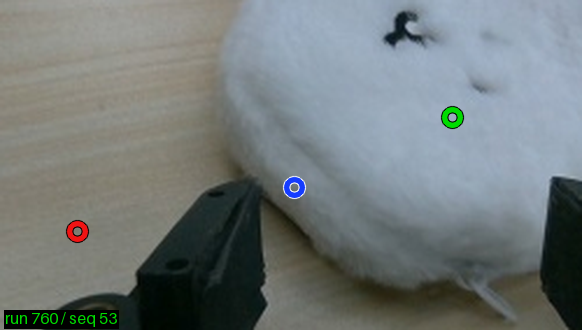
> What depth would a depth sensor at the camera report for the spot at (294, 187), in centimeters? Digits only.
12.0
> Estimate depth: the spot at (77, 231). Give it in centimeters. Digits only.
11.9
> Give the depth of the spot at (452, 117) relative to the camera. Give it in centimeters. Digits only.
12.2
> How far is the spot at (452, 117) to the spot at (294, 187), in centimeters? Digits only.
4.3
